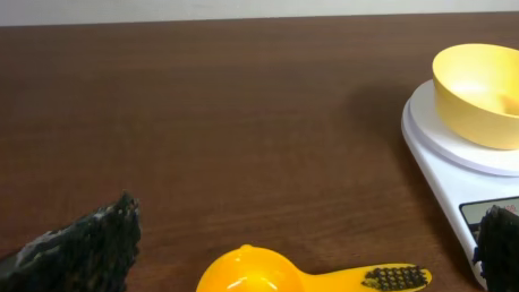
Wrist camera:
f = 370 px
To bring the fingertips to the smooth rounded yellow scoop at pixel (251, 273), the gripper must move 4.0 cm to the left, 13.0 cm down and 8.7 cm forward.
The straight-line distance between the gripper tips and the bowl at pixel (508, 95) is 33.6 cm.
